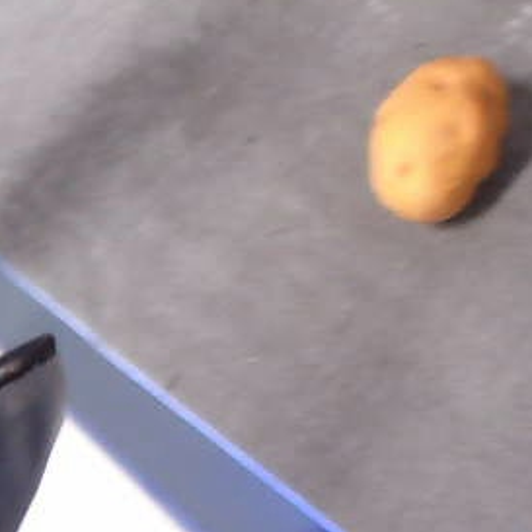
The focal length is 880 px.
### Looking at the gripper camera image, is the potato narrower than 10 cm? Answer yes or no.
Yes.

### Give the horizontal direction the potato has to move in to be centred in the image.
Left.

